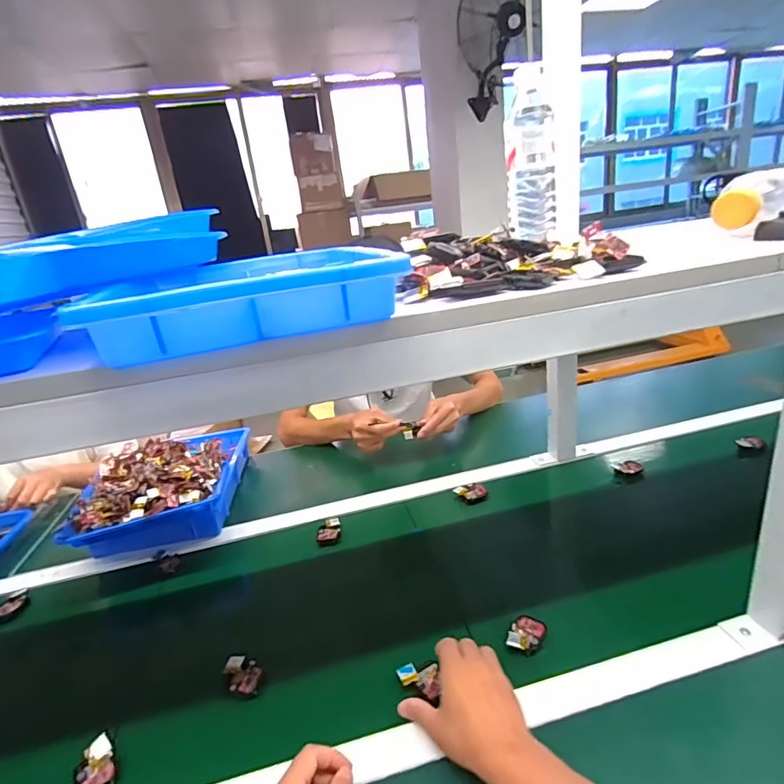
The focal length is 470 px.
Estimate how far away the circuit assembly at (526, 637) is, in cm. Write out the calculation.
Endpoints: (532, 617), (516, 652)
Physical size ~ 4.6 cm
Size in pixels = sqrt((532 - 516)**2 + (652 - 617)**2) = 38 px
Depth = focal length * physical size / size in pixels = 470 * 4.6 / 38 = 56.9 cm
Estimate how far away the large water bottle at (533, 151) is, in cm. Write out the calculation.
Endpoints: (526, 63), (532, 240)
Physical size ~ 23.3 cm
Size in pixels = sqrt((532 - 526)**2 + (240 - 63)**2) = 177 px
Depth = focal length * physical size / size in pixels = 470 * 23.3 / 177 = 61.9 cm
